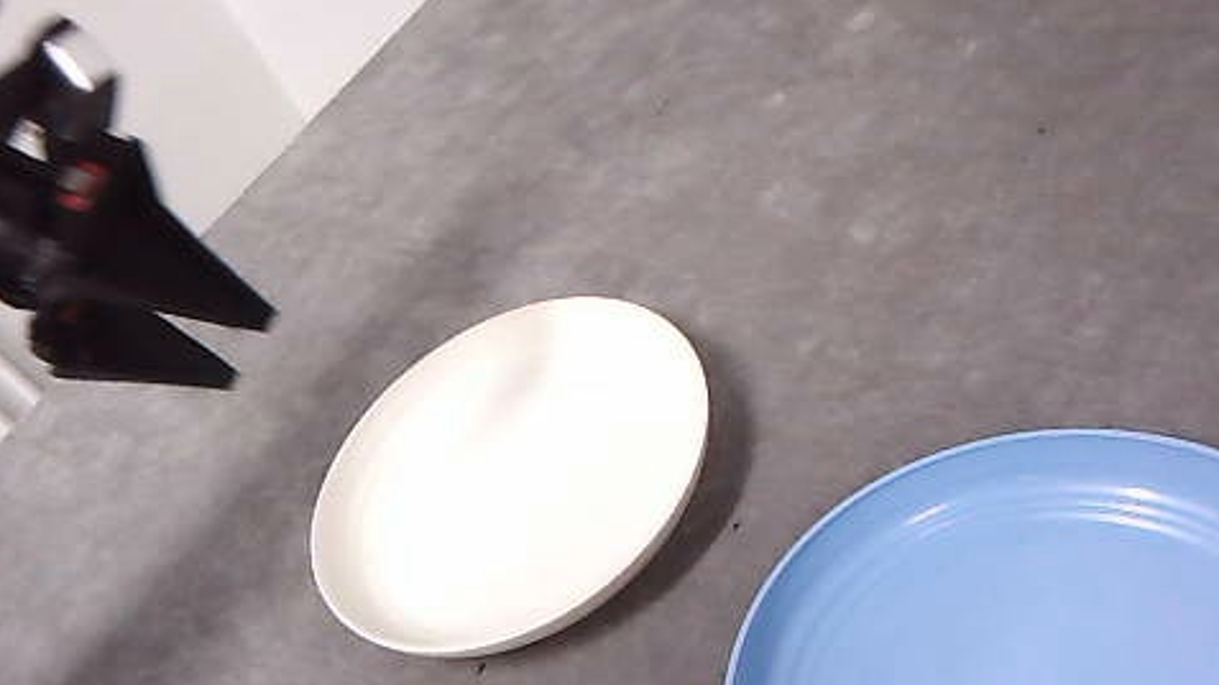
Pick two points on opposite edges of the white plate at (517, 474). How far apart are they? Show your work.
True span: about 19.5 cm
Edge pixels: (334, 613), (688, 347)
Span in the image = sqrt((688 - 334)^2 + (613 - 347)^2) = 443 px
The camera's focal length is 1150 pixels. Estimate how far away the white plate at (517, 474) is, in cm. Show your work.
Distance from the camera = focal length * true span / span in the image = 1150 * 19.5 / 443 = 50.6 cm
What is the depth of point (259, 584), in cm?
58.0
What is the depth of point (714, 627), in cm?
44.2
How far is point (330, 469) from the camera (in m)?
0.568
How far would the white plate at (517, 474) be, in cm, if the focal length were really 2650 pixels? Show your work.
Distance from the camera = focal length * true span / span in the image = 2650 * 19.5 / 443 = 116.6 cm
